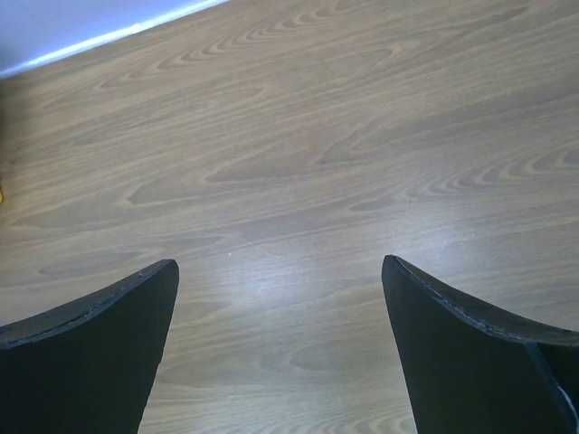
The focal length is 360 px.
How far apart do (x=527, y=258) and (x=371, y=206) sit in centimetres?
14.8

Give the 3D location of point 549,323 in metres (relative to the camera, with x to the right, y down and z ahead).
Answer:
(0.225, 0.090, 0.308)

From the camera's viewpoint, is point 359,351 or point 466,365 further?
point 359,351

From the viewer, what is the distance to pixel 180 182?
16.83 inches

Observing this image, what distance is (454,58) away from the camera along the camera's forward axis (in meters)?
0.369

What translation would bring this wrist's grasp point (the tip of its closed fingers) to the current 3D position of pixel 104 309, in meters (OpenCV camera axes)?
(-0.043, 0.004, -0.057)

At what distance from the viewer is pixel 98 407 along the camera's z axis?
0.290 ft

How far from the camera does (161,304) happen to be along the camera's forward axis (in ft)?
0.426

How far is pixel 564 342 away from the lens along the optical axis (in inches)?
2.36

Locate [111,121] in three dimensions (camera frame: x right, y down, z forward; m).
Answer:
(-0.239, -0.130, 0.471)

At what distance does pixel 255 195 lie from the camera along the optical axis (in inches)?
15.73

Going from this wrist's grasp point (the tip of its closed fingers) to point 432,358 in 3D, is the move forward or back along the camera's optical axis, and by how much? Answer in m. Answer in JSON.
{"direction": "back", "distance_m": 0.051}

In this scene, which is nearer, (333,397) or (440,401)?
(440,401)

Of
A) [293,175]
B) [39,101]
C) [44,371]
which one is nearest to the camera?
[44,371]

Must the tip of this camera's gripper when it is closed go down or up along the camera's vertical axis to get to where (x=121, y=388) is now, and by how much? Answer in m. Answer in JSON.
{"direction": "down", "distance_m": 0.029}

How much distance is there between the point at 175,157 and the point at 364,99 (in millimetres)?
231

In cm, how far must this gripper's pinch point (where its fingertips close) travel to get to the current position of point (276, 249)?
23.4

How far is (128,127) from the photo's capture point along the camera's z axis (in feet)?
1.517

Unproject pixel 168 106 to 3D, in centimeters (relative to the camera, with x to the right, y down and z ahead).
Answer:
(-15.6, -14.4, 45.2)

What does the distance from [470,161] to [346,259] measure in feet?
0.512

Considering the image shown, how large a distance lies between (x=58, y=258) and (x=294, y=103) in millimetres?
356

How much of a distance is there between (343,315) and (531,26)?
0.345 m

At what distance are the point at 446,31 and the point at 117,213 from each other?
433mm

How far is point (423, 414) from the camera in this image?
0.345ft

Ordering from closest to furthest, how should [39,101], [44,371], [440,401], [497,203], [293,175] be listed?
[44,371] → [440,401] → [497,203] → [293,175] → [39,101]

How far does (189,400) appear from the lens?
14.86 inches

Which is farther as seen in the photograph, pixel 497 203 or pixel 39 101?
pixel 39 101
